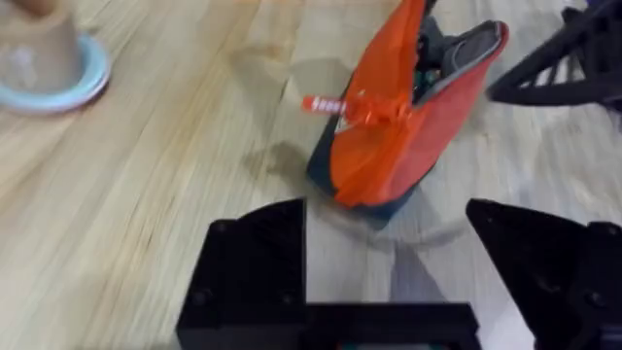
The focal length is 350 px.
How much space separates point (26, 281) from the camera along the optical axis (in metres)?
0.20

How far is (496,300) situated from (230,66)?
11.47 inches

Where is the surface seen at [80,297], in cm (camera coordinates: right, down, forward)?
(-12.9, 6.8, 20.1)

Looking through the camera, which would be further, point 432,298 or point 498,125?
point 498,125

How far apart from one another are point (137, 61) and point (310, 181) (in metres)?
0.17

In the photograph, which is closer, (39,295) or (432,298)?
(39,295)

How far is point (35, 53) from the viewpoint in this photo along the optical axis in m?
0.21

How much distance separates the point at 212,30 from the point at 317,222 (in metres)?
0.21

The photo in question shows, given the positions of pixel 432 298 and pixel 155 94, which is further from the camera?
pixel 155 94

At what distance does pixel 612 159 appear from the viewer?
398 mm

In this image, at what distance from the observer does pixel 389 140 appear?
0.21 meters

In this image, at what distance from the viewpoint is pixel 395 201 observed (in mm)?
262

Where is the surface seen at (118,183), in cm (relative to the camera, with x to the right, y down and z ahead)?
(-12.8, 0.3, 23.9)

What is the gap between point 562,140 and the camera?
0.39 metres

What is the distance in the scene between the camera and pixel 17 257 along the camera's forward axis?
7.96 inches

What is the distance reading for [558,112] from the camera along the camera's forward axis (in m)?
0.42

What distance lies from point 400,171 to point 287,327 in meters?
0.15
